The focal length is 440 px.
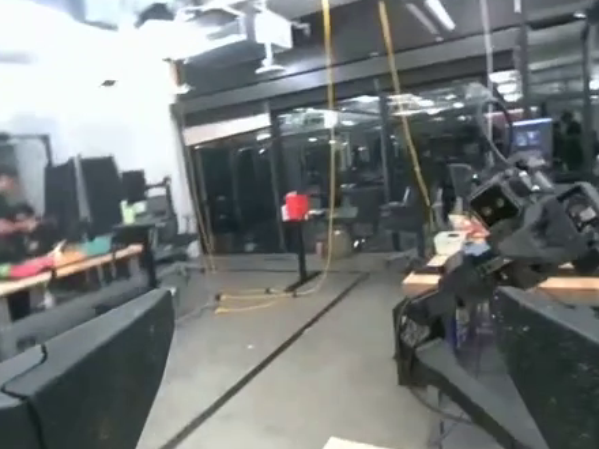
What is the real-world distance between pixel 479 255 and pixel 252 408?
2.390 metres

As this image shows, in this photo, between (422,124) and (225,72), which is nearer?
(422,124)

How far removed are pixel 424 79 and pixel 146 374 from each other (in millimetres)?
4647

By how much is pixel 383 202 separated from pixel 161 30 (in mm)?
2563

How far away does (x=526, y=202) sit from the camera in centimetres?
45.1

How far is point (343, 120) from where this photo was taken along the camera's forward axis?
467.8 centimetres

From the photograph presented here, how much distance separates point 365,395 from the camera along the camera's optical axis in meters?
2.524

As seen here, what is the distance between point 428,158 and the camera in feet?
14.122

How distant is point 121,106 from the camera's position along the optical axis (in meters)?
4.574

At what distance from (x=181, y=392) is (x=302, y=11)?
150.69 inches

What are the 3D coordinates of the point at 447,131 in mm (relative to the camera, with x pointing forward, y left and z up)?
(4284, -1434, 904)

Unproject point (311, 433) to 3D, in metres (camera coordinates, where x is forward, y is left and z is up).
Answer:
(2.248, -0.060, -1.078)

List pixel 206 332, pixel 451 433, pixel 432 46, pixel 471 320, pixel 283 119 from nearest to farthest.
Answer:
pixel 451 433 < pixel 471 320 < pixel 206 332 < pixel 432 46 < pixel 283 119

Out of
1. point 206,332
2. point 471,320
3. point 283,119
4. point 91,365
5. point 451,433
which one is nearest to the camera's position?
point 91,365

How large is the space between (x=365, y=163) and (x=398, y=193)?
0.479 m

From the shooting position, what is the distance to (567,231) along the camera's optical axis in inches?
15.21

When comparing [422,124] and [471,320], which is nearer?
[471,320]

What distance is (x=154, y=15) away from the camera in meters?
3.432

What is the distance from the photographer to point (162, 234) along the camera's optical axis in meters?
4.861

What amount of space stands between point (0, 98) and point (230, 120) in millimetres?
2237

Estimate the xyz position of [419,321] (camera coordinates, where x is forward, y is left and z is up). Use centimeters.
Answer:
(69.5, -19.1, -15.4)

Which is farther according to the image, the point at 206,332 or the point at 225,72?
the point at 225,72

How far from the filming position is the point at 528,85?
3.837 m
